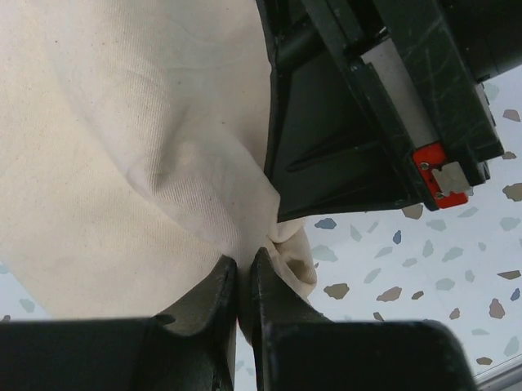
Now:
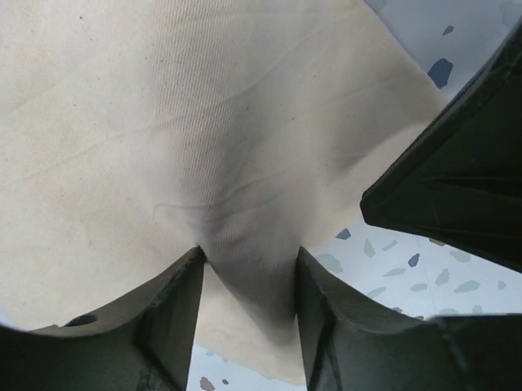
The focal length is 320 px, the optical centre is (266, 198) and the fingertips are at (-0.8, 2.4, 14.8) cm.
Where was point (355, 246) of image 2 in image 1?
[343, 233]
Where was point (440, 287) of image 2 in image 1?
[428, 259]
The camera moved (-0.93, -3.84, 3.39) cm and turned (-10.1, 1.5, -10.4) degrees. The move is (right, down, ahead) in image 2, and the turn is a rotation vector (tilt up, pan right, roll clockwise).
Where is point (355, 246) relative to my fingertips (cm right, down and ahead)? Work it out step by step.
Same point in image 1: (343, 233)
Lens distortion: small
Without the rotation = (343, 233) rotated by (10.1, -1.5, 10.4) degrees = (331, 189)
Parallax in y = 189 - 246 = -57 px
Pixels from centre = 189 - 198 = -9 px
Depth = (focal length · move down - pixels from centre · move ahead) / parallax = (320 · (-3.84) - (-9) · 3.39) / (-57) = (-1228.8 - (-30.51)) / (-57) = -1198.29 / (-57) = 21.0 cm
Right of the camera = (x - centre x) · depth / focal length = (355 - 266) · 21.0 / 320 = 5.8 cm
Down from the camera = (y - centre y) · depth / focal length = (246 - 198) · 21.0 / 320 = 3.1 cm
From the fingertips = (right, down, depth) - fingertips = (5.8, 3.1, 21.0) - (-0.8, 2.4, 14.8) = (6.6, 0.7, 6.2) cm
Is that point where the fingertips would close? no
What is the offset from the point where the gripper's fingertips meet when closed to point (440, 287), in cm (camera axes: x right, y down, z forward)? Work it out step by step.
Same point in image 1: (428, 259)
Lens distortion: small
Without the rotation = (428, 259) rotated by (10.1, -1.5, 10.4) degrees = (406, 228)
Parallax in y = 228 - 287 = -59 px
Pixels from centre = 228 - 198 = 30 px
Depth = (focal length · move down - pixels from centre · move ahead) / parallax = (320 · (-3.84) - 30 · 3.39) / (-59) = (-1228.8 - 101.7) / (-59) = -1330.5 / (-59) = 22.6 cm
Right of the camera ≈ 12.5 cm
Down from the camera ≈ 6.4 cm
From the fingertips = (right, down, depth) - fingertips = (12.5, 6.4, 22.6) - (-0.8, 2.4, 14.8) = (13.3, 4.0, 7.8) cm
Is that point where the fingertips would close? no
